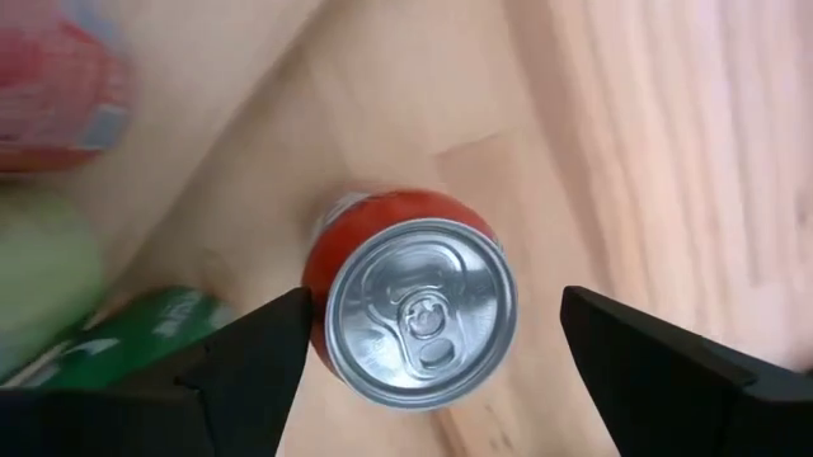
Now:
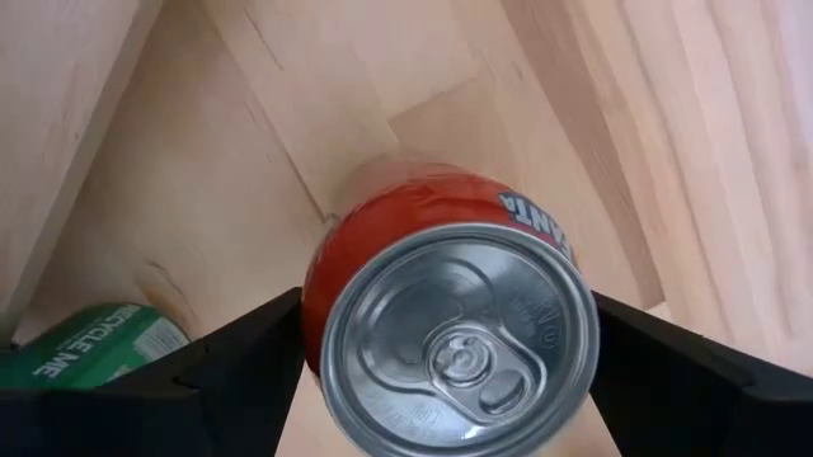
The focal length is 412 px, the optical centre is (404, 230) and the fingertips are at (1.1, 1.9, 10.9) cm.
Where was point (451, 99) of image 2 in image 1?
[481, 147]
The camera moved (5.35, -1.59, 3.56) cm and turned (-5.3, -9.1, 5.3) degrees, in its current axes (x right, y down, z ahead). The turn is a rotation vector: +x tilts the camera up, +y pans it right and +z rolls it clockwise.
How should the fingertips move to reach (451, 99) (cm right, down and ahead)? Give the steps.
Match in image 1: (481, 147)
Lens distortion: small
Corrected for the turn = (481, 147) rotated by (5.3, 9.1, -5.3) degrees = (544, 91)
Shift in x = 544 - 451 = 93 px
Pixels from centre = 544 - 404 = 140 px
Depth = (focal length * move right - pixels from centre * move ahead) / shift = (412 * 5.35 - 140 * 3.56) / 93 = (2204.2 - 498.4) / 93 = 1705.8 / 93 = 18.3 cm
Right of the camera = (x - centre x) * depth / focal length = (451 - 404) * 18.3 / 412 = 2.1 cm
Down from the camera = (y - centre y) * depth / focal length = (99 - 230) * 18.3 / 412 = -5.8 cm
From the fingertips = (right, down, depth) - fingertips = (2.1, -5.8, 18.3) - (1.1, 1.9, 10.9) = (1.0, -7.7, 7.4) cm
Between the fingers? no
